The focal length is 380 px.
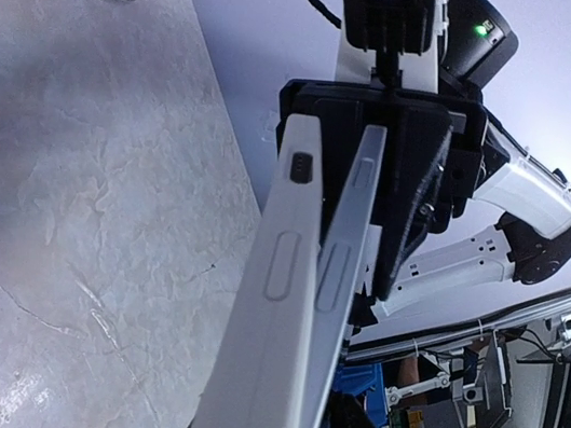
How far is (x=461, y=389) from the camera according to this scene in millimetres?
793

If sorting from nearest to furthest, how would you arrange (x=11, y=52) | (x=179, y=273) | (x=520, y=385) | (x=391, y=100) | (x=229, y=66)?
(x=391, y=100) → (x=11, y=52) → (x=179, y=273) → (x=229, y=66) → (x=520, y=385)

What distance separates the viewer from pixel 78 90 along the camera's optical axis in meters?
0.243

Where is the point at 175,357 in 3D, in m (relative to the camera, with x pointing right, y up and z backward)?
(-0.089, -0.116, -0.286)

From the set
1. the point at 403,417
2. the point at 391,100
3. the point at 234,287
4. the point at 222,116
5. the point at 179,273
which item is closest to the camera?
the point at 391,100

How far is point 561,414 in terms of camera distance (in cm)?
320.0

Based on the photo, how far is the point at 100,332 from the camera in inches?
8.38

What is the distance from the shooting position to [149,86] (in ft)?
1.161

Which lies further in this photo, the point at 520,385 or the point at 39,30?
the point at 520,385

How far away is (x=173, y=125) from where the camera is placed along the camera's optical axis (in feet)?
1.275

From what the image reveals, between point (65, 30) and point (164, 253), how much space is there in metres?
0.203

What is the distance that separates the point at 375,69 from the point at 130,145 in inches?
8.62

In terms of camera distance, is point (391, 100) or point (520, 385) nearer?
point (391, 100)

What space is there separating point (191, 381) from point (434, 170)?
26.7 cm

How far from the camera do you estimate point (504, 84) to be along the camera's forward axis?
1.913ft

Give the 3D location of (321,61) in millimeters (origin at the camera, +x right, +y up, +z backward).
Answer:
(61, 257, -610)

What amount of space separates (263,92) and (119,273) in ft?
1.534

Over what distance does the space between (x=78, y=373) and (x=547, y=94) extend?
78.9cm

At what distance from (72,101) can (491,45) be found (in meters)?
0.282

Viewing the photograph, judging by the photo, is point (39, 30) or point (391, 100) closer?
point (391, 100)

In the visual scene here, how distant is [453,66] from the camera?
0.687ft

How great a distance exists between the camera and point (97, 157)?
0.253 metres

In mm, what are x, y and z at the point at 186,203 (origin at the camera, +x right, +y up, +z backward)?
(-101, 11, -379)
